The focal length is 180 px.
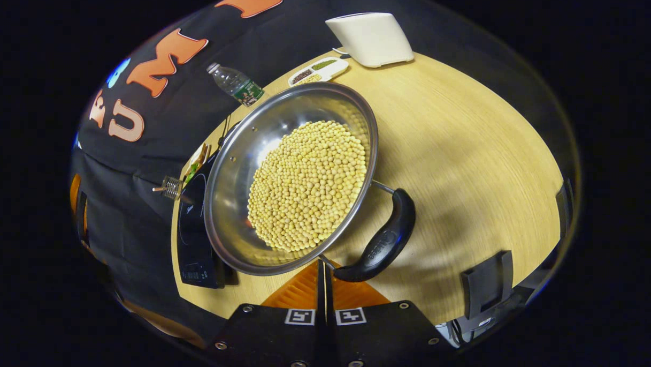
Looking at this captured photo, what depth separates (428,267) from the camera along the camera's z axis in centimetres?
11.5

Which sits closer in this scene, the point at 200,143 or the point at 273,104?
the point at 273,104

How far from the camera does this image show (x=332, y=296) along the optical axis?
0.273ft

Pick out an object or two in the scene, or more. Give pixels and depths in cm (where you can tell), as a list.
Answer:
- table (475, 152)
- pot (292, 174): 21.9 cm
- bottle (234, 84): 25.6 cm
- cooktop (194, 244): 25.0 cm
- handle (382, 239)

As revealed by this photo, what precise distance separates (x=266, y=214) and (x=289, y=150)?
4.15 inches

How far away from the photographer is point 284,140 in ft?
0.82

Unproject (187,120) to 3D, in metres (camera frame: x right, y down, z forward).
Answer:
(-0.592, -0.317, 0.506)

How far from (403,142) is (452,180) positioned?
0.248ft

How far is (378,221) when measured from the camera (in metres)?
0.16

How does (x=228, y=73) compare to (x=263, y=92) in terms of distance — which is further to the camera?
(x=263, y=92)

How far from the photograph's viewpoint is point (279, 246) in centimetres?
18.4

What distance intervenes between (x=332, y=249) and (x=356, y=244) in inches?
1.09

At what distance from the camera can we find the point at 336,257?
0.16m

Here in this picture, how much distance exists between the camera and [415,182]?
6.09 inches

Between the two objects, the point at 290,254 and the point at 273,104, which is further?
the point at 273,104

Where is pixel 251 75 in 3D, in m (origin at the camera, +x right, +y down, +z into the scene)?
(-0.275, -0.472, 0.480)

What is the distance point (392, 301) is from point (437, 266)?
0.06 meters

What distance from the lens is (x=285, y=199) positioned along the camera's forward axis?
209mm
